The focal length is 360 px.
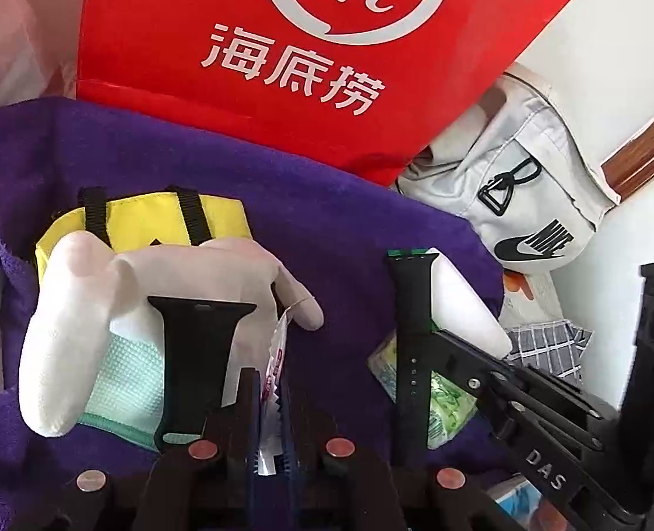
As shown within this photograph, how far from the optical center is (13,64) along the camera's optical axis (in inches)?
4.05

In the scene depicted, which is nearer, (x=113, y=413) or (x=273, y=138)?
(x=113, y=413)

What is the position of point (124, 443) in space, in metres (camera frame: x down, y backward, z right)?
(0.075, -0.119, -0.083)

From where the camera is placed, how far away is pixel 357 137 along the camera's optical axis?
0.21 metres

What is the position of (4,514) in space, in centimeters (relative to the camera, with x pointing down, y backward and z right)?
(8.2, -5.9, -10.2)

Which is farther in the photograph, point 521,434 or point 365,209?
point 365,209

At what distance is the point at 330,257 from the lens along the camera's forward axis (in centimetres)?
23.0

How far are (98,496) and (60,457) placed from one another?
0.277ft

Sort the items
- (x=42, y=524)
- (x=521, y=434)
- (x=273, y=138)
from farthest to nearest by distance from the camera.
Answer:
(x=273, y=138)
(x=521, y=434)
(x=42, y=524)

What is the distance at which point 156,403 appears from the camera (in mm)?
113

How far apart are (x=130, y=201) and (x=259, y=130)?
8.6 cm

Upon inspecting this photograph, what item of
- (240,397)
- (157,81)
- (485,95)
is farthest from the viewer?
(485,95)

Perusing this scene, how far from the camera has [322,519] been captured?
2.44 inches

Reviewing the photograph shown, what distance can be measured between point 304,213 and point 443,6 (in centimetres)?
15.2

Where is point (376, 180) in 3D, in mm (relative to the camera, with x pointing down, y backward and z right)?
(-62, -255, 37)

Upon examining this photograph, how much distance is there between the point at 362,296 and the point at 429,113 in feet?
0.41

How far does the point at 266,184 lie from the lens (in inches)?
8.22

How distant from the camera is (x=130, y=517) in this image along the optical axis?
0.05m

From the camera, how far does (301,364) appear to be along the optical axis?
0.610 ft

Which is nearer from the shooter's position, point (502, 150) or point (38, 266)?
point (38, 266)

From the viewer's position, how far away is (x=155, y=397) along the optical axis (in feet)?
0.37

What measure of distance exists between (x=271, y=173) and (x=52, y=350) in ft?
0.53

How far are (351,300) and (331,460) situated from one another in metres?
0.15
